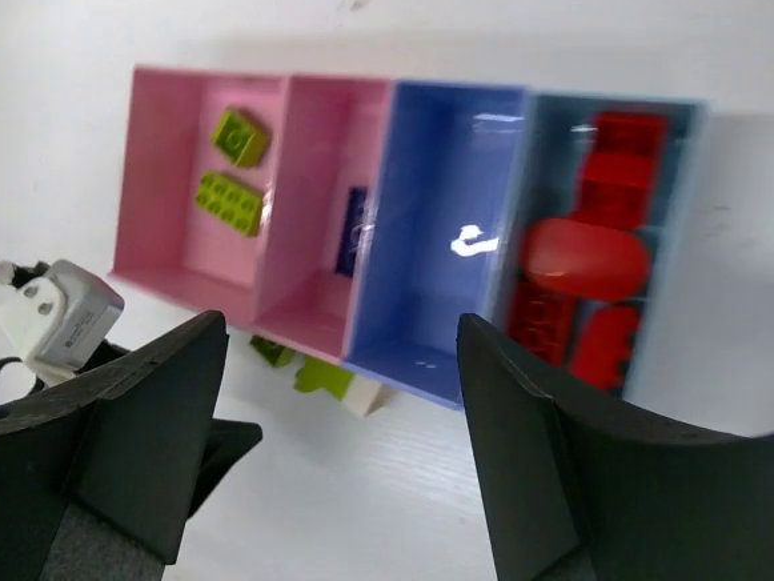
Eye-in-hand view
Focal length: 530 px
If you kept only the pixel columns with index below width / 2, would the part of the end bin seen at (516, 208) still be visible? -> No.
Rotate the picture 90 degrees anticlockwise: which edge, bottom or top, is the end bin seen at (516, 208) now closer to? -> Top.
